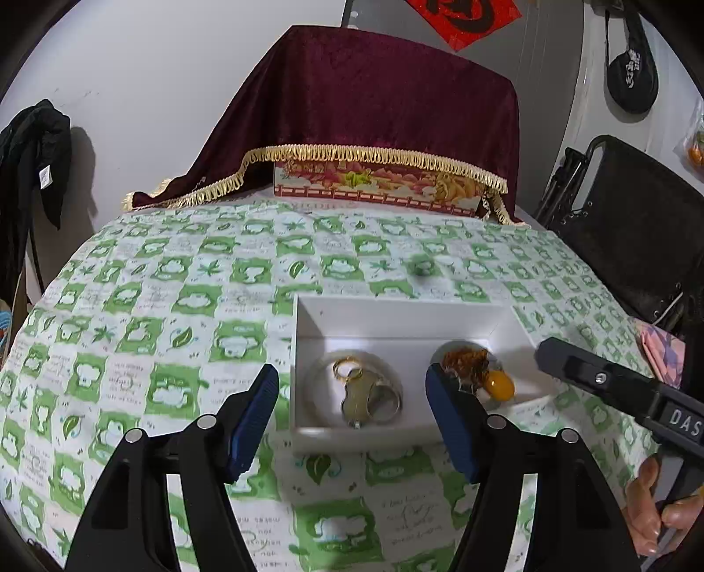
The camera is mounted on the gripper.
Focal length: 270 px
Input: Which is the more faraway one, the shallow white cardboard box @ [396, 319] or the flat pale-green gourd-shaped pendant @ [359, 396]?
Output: The shallow white cardboard box, by depth.
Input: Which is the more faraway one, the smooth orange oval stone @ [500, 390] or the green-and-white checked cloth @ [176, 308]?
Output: The green-and-white checked cloth, by depth.
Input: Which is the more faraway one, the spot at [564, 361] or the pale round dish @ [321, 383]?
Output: The pale round dish @ [321, 383], by depth.
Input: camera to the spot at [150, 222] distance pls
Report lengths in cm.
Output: I'd estimate 31.1 cm.
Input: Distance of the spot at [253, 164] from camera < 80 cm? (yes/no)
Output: yes
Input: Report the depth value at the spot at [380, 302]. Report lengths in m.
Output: I'd say 0.192 m.
